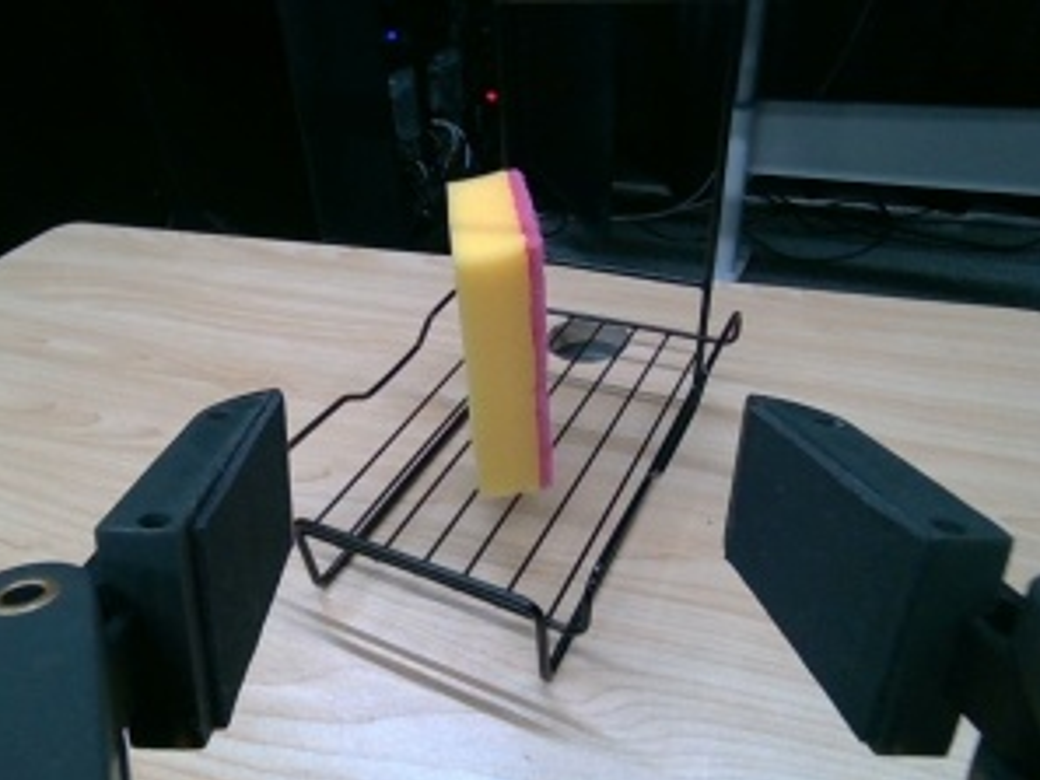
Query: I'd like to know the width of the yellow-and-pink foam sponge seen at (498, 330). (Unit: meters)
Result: 0.029m
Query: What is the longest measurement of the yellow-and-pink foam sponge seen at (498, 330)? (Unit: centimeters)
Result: 12.3cm
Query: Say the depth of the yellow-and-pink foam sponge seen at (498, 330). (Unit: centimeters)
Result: 26.2cm
